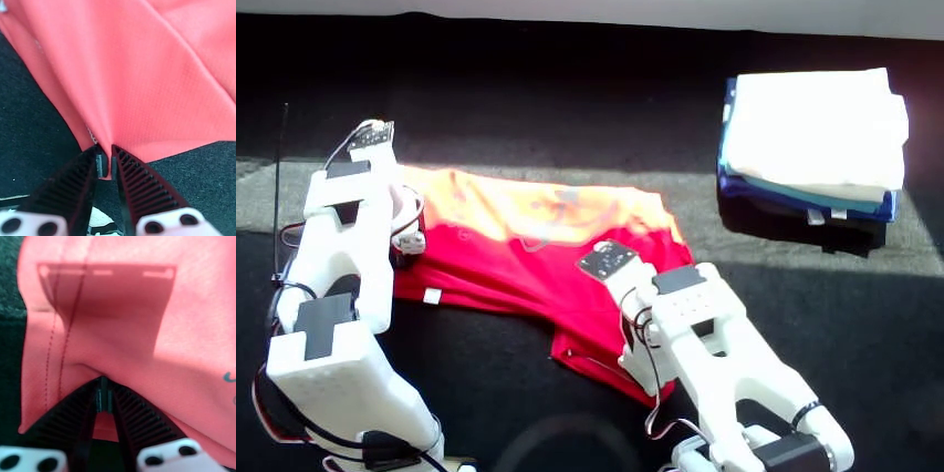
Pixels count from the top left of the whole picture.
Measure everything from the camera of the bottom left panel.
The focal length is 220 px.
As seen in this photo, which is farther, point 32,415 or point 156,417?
point 32,415

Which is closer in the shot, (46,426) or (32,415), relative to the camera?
(46,426)

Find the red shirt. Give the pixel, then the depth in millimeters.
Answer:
[180, 324], 116 millimeters

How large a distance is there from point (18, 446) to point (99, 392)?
0.152 feet

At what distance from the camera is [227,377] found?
12.9 centimetres

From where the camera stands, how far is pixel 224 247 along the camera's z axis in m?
0.10

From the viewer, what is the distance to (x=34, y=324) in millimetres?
112

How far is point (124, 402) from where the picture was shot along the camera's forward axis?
106mm

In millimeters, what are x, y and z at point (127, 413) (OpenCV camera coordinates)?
(4, 26, 98)

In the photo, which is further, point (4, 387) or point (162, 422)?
point (4, 387)

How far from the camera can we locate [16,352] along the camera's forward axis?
122 millimetres

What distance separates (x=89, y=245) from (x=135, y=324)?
43 millimetres

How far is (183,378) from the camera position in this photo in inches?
5.02

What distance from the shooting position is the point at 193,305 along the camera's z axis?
111 millimetres

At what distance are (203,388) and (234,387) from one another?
0.02m

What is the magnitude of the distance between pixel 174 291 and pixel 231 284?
2.9cm

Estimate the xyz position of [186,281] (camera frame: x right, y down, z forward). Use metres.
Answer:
(0.033, -0.035, 0.106)

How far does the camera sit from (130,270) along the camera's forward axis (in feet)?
0.33
